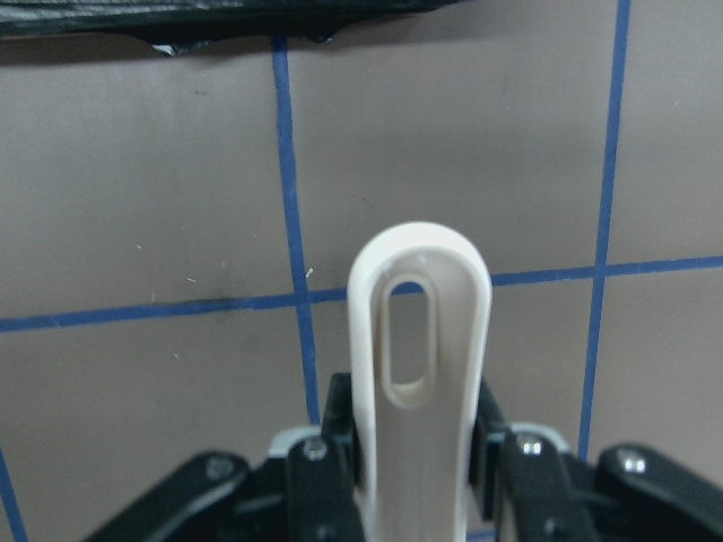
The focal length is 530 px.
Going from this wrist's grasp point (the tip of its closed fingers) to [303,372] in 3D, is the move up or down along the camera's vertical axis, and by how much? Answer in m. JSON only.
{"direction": "down", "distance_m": 0.041}

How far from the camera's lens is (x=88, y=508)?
41.6cm

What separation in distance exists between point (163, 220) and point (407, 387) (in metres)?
0.263

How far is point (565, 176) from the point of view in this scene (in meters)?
0.394

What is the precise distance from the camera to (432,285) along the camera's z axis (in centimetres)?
13.2

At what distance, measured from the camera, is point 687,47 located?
379 mm

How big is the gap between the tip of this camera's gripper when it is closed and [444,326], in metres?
0.033

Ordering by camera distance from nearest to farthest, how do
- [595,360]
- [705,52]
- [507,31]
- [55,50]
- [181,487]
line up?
[181,487], [55,50], [507,31], [705,52], [595,360]

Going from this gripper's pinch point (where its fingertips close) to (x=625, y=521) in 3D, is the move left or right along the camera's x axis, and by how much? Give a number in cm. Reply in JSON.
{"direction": "right", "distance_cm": 3.7}

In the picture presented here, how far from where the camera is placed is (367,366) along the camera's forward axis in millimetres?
127

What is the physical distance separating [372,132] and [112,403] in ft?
0.905

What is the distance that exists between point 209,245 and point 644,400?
39.1 centimetres

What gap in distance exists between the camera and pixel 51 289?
0.362 m

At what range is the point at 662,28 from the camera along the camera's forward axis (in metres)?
0.372

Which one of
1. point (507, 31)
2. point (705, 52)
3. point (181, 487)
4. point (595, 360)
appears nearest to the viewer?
point (181, 487)

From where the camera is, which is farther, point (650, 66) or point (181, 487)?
point (650, 66)

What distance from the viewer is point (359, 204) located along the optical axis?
0.377m

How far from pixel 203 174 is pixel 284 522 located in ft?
1.022

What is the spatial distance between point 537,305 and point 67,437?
375mm

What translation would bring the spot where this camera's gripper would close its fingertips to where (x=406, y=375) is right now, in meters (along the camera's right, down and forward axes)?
(0.017, 0.046, 0.263)

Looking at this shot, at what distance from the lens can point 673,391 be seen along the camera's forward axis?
0.469 meters

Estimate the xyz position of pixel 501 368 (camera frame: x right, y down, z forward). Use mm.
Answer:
(107, 82, 435)

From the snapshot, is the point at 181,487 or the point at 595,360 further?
the point at 595,360

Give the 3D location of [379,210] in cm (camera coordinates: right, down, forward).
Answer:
(0.6, -4.3, 38.1)

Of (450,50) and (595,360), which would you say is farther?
(595,360)

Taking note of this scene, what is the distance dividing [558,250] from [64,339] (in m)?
0.371

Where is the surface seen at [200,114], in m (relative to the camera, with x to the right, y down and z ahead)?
(-0.111, -0.101, 0.344)
